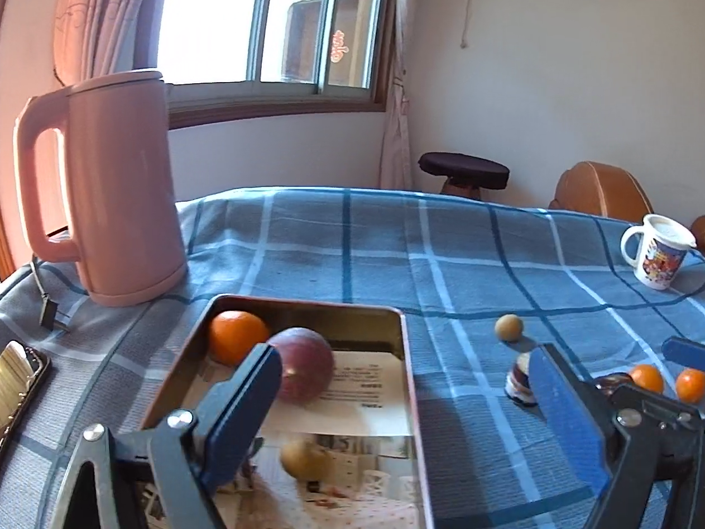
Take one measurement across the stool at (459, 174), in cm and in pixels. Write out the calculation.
Actual span ≈ 57.7 cm
Edge pixels: (419, 167), (506, 184)
Apparent span = √((506 - 419)² + (184 - 167)²) = 89 px
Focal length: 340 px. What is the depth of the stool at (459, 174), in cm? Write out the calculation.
Distance = focal length · actual span / apparent span = 340 · 57.7 / 89 = 220.4 cm
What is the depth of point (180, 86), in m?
0.90
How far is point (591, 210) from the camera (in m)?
1.35
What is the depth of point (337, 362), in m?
0.26
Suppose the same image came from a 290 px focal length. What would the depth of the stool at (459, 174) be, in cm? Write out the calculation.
Distance = focal length · actual span / apparent span = 290 · 57.7 / 89 = 188.0 cm
